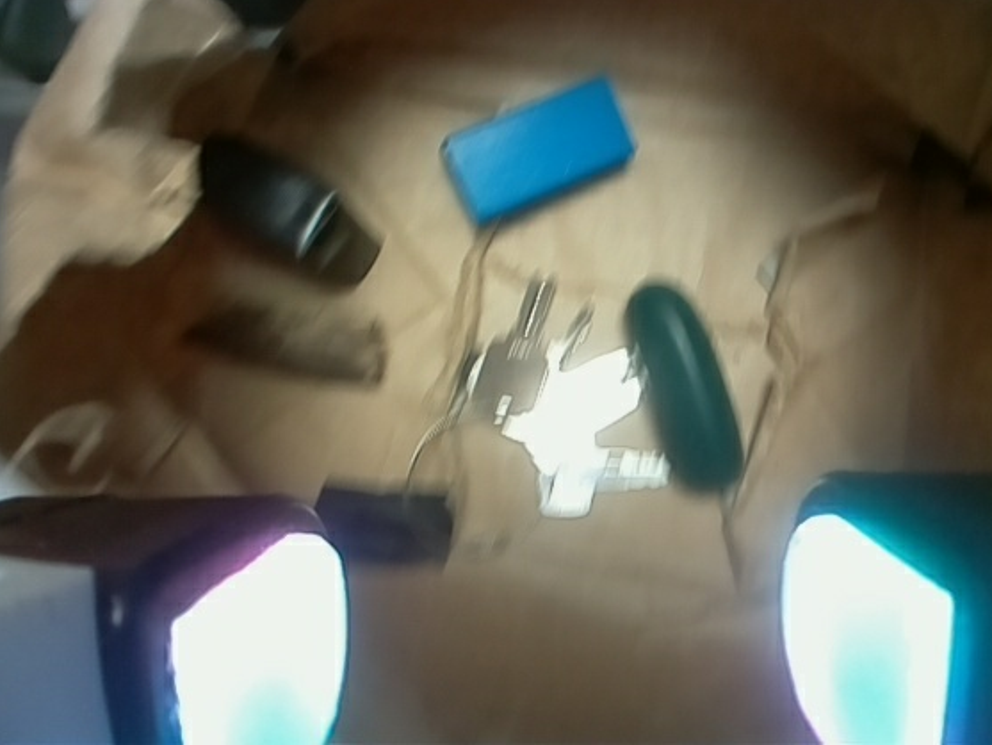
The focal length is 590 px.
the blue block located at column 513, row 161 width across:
3.2 cm
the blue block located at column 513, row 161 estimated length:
6.2 cm
